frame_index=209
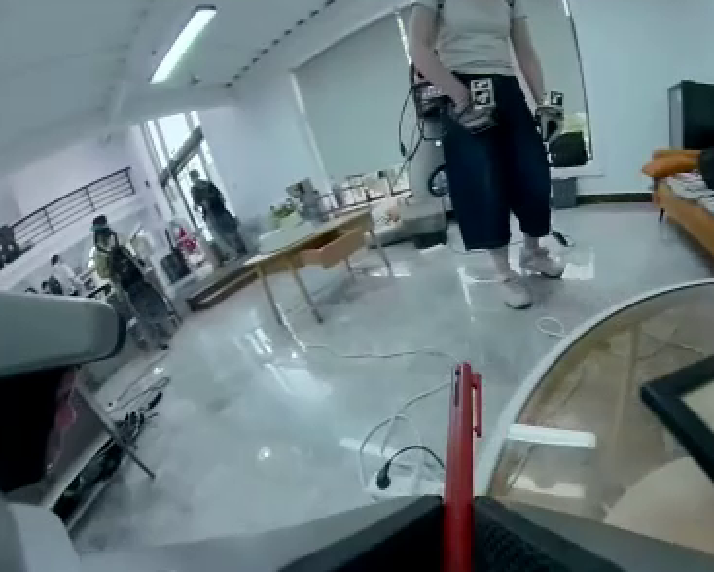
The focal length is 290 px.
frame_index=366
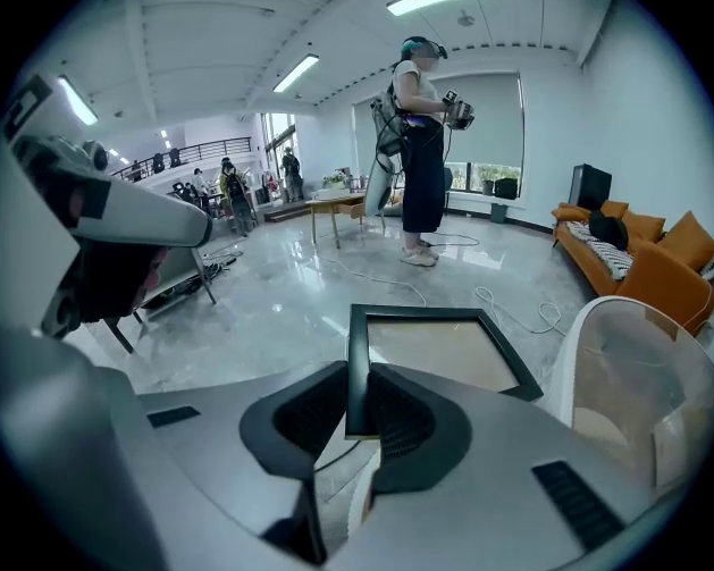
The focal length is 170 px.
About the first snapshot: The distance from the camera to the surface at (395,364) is 105cm.
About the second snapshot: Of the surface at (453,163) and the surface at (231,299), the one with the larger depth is the surface at (453,163).
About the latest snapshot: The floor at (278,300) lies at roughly 99cm from the camera.
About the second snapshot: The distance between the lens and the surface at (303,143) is 411cm.
